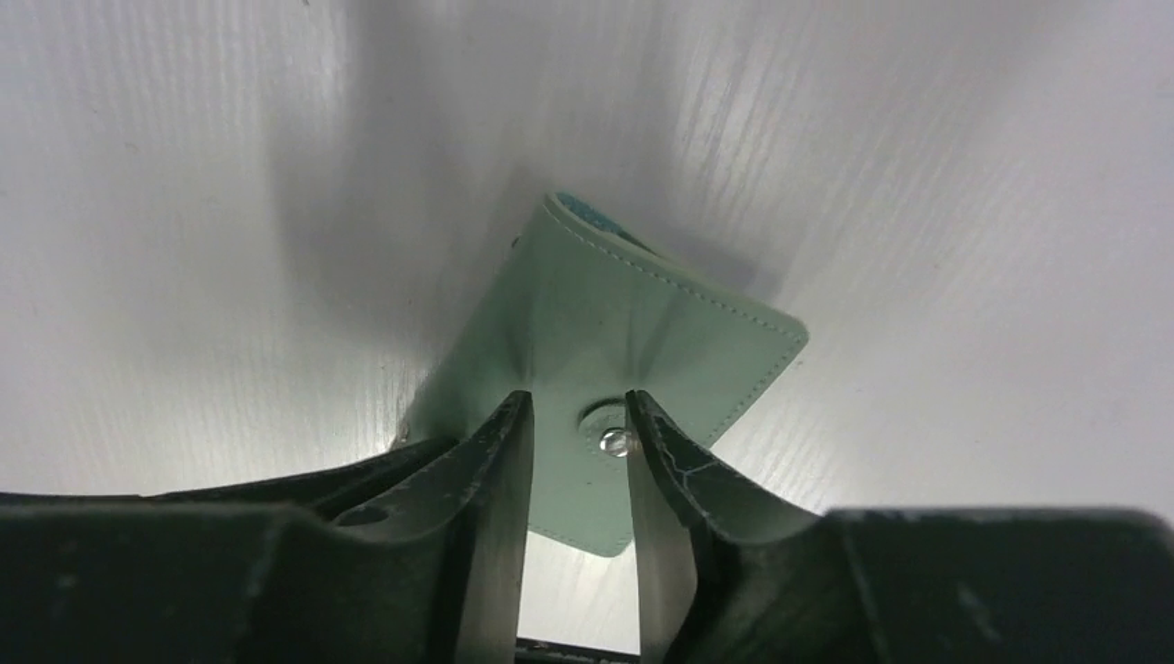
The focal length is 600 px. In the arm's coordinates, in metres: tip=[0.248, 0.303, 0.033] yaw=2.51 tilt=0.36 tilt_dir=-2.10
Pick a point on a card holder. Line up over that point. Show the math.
Card holder: pixel (651, 318)
Where the gripper would land: (579, 381)
Gap right in the image: about 0.017 m
Gap up in the image: about 0.020 m
Image right, in the arm's axes = (cos(yaw), sin(yaw)) = (cos(2.51), sin(2.51)) = (-0.807, 0.590)
Image up, in the arm's axes = (-sin(yaw), cos(yaw)) = (-0.590, -0.807)
Move = gap right * image right + gap up * image up = 0.017 * (-0.807, 0.590) + 0.020 * (-0.590, -0.807) = (-0.026, -0.006) m
Target = tip + move = (0.248, 0.303) + (-0.026, -0.006) = (0.222, 0.297) m
Length of the move = sqrt((-0.026)^2 + (-0.006)^2) = 0.027 m
Lined up already (within 0.02 m)? 0.027 >= 0.02, so no
